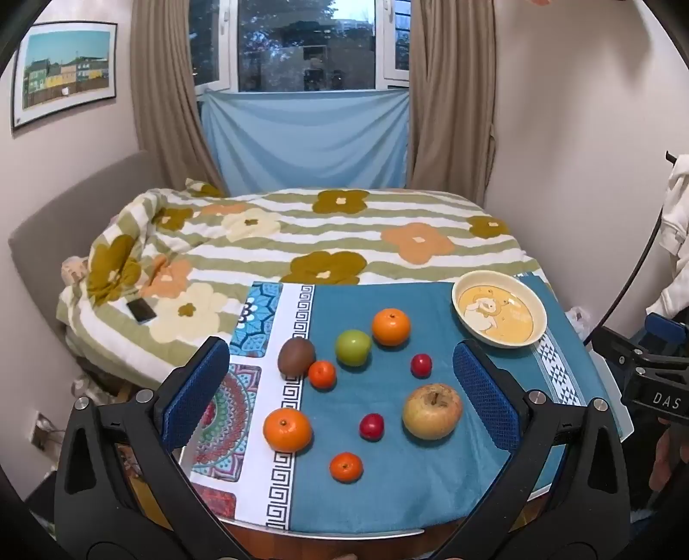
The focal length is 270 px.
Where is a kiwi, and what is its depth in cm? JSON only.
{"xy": [296, 355], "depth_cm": 34.4}
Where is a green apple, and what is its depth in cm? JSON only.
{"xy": [353, 347], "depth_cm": 34.6}
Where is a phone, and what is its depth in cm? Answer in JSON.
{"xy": [141, 311], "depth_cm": 66.9}
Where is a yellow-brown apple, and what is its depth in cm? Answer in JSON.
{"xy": [432, 411], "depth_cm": 24.7}
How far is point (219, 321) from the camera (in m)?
0.674
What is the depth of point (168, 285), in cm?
79.7
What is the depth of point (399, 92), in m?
1.342
